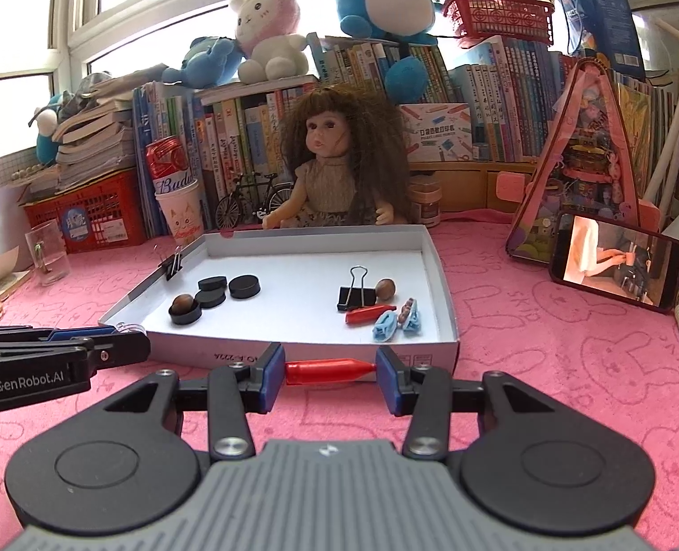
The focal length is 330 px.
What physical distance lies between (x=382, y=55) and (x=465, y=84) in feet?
0.507

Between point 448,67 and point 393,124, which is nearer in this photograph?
point 393,124

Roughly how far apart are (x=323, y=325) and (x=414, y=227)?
7.41 inches

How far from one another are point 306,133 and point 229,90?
0.199m

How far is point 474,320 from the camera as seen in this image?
0.922ft

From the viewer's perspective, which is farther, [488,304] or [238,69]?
[238,69]

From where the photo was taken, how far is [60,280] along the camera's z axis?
17.62 inches

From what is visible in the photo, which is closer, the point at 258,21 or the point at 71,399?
the point at 71,399

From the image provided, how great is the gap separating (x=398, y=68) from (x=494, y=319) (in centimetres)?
42.0

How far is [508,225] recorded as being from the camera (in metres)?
0.481

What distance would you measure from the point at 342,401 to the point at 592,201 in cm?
35.5

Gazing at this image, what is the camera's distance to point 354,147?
1.405 ft

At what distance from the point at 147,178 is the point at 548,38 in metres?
0.826

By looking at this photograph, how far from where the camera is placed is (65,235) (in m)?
0.577

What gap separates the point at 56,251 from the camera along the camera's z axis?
0.441m

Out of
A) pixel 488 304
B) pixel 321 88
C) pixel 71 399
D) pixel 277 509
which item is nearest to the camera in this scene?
pixel 277 509

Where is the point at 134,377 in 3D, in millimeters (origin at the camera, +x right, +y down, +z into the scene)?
(-174, 88, 235)

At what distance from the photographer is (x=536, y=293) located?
1.004 ft

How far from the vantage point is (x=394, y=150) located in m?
0.417

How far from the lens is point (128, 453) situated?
0.047m

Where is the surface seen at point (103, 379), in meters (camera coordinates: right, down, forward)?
(-0.209, 0.093, 0.230)

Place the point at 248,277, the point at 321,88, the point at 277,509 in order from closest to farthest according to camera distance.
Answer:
the point at 277,509 → the point at 248,277 → the point at 321,88

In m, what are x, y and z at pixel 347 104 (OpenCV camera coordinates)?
(0.012, -0.223, 0.394)
